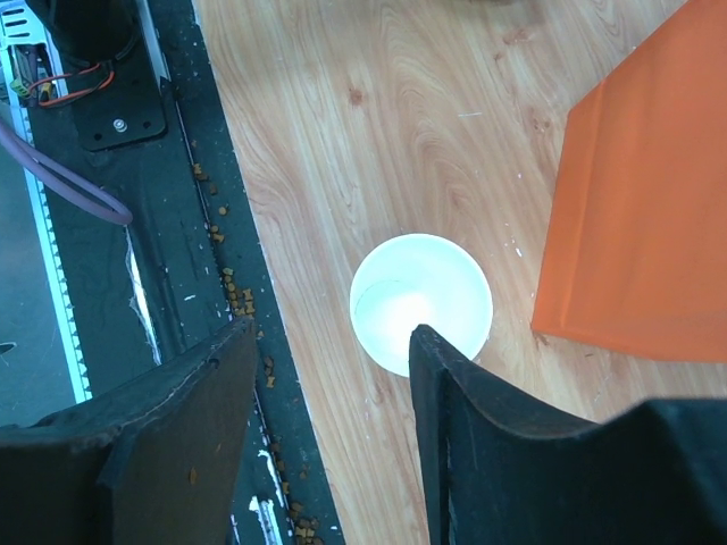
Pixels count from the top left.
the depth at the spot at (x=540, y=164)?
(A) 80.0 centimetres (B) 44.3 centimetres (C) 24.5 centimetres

B

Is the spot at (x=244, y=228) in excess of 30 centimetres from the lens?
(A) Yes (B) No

A

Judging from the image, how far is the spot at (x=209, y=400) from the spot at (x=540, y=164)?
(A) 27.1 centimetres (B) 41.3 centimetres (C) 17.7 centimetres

B

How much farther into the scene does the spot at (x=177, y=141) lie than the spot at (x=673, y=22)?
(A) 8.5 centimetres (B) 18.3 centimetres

A

